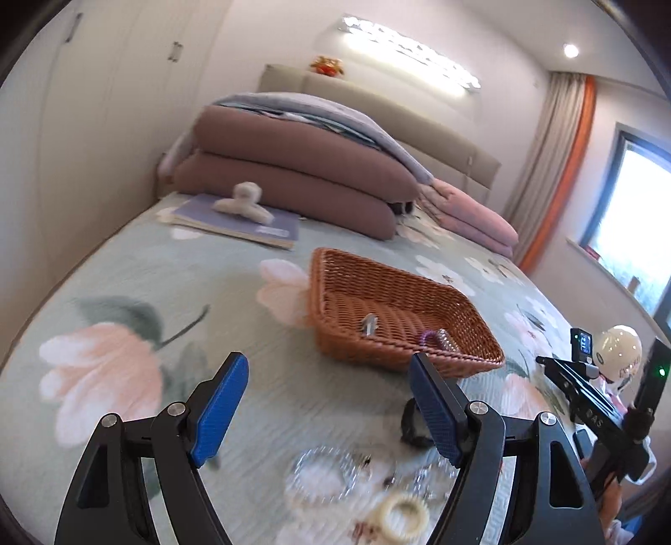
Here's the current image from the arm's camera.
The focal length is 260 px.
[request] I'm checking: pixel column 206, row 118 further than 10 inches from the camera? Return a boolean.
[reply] True
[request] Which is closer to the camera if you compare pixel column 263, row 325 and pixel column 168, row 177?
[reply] Pixel column 263, row 325.
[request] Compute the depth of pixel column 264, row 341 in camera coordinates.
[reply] ~11.4 inches.
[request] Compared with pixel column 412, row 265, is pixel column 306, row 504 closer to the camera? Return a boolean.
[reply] True
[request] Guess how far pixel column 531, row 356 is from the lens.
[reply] ~18.5 inches.
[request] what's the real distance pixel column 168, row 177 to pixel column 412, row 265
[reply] ~33.9 inches.
